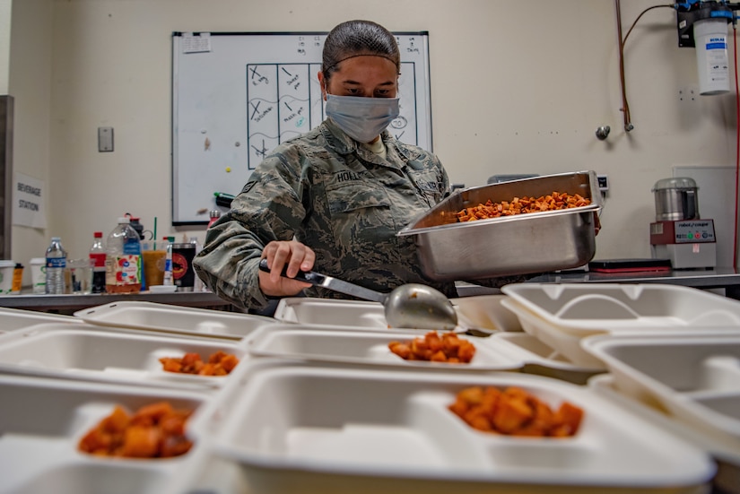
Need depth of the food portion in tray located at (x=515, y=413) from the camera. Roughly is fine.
16 inches
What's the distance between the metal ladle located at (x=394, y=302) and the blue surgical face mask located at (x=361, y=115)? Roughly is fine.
17 inches
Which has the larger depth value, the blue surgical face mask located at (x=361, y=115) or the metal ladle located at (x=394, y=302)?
The blue surgical face mask
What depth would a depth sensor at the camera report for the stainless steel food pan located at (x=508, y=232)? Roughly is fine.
31 inches
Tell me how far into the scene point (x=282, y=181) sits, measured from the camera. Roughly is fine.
38 inches
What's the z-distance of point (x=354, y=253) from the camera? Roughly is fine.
39 inches
